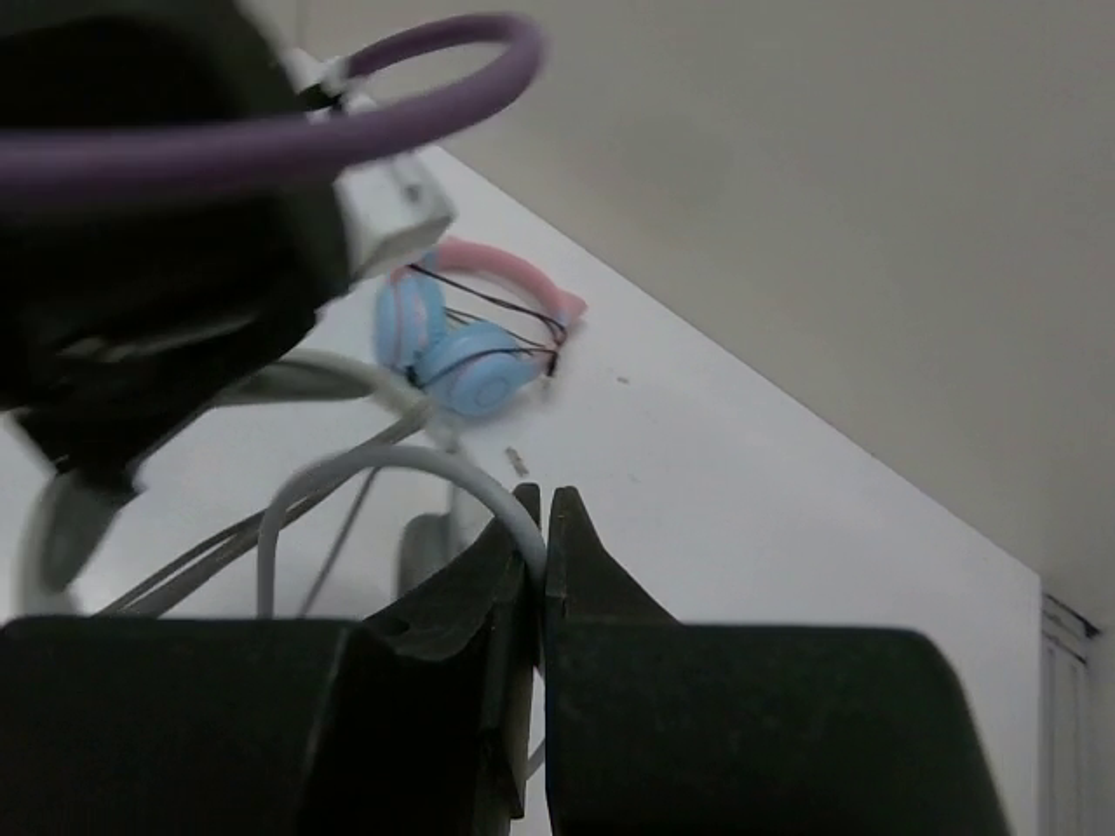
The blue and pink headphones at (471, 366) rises 0.076 metres from the table.
